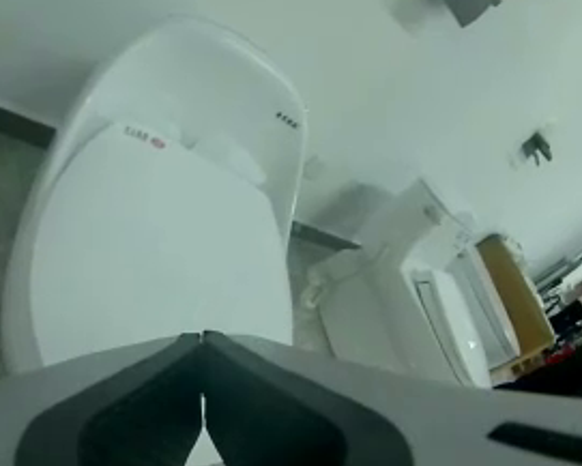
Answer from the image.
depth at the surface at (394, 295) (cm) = 111.5
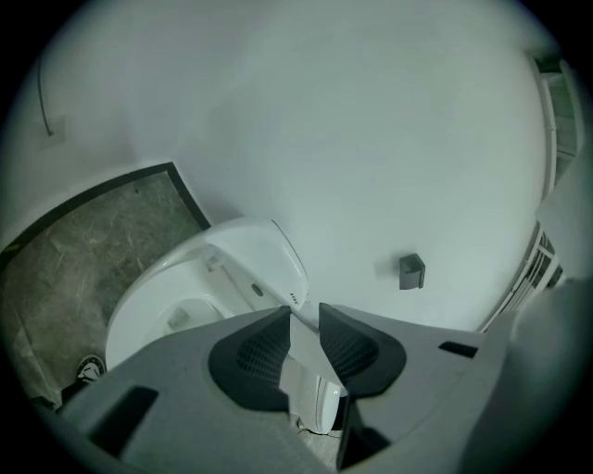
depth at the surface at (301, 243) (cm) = 69.7
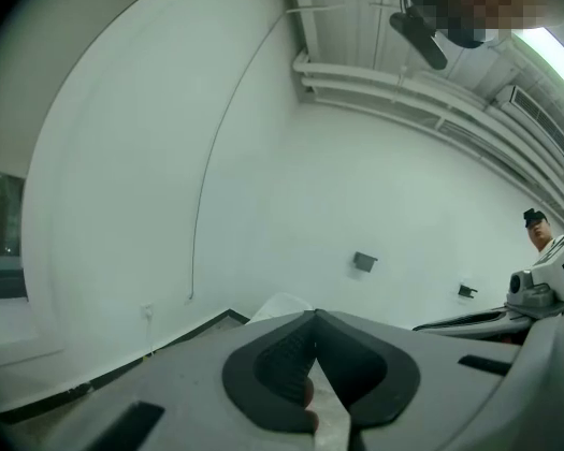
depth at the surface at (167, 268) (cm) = 85.1
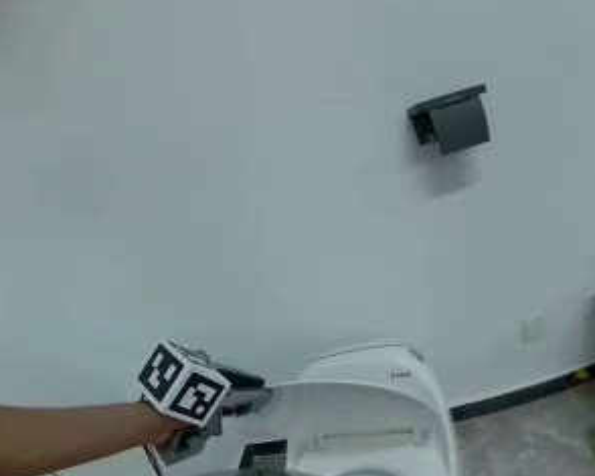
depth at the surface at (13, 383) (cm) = 46.3
